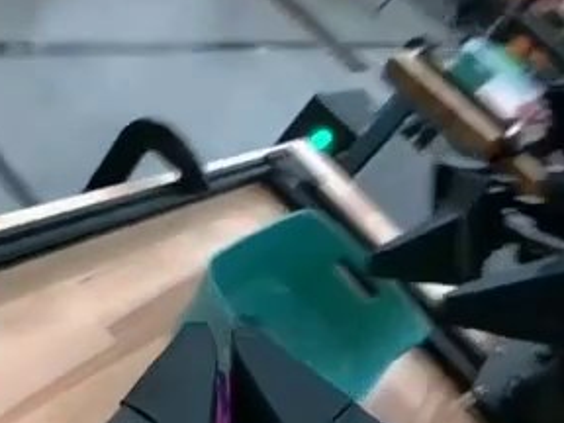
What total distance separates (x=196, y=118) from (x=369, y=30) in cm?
331.3

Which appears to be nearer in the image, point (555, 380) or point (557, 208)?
point (557, 208)

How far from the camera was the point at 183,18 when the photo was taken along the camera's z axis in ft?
11.74

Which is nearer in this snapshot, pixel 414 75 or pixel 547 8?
pixel 414 75

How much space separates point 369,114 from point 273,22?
2.33 meters

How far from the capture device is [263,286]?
1.886 ft

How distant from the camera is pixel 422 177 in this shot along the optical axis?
1.61 m

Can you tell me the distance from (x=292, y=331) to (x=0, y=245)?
0.864ft

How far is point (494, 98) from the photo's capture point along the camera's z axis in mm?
1874

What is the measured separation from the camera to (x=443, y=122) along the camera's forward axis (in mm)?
1699

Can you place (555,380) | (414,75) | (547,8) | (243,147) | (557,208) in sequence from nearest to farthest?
(557,208), (555,380), (414,75), (243,147), (547,8)

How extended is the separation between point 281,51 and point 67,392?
12.989 ft

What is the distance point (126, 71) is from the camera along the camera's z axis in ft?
9.02

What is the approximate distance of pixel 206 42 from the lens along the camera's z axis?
3.54 metres

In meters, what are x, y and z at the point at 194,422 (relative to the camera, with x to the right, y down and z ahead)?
(-0.010, 0.023, 0.068)

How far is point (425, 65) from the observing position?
1812 mm

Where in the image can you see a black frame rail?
[28, 232]

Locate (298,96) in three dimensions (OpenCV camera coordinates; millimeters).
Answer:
(76, -657, 3783)
